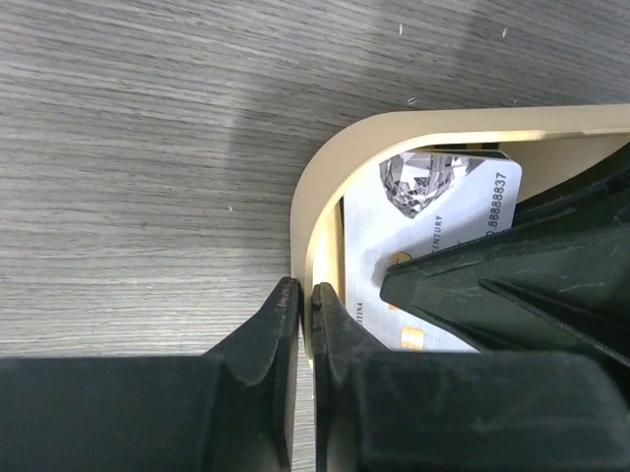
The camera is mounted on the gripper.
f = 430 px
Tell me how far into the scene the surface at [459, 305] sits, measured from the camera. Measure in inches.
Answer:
~5.5 in
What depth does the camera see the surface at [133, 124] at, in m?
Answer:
~0.131 m
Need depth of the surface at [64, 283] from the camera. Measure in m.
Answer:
~0.147 m
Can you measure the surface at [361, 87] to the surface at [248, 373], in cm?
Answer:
~11.2 cm
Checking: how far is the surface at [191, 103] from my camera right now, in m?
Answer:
~0.133 m
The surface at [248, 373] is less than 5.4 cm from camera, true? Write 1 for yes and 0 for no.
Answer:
0
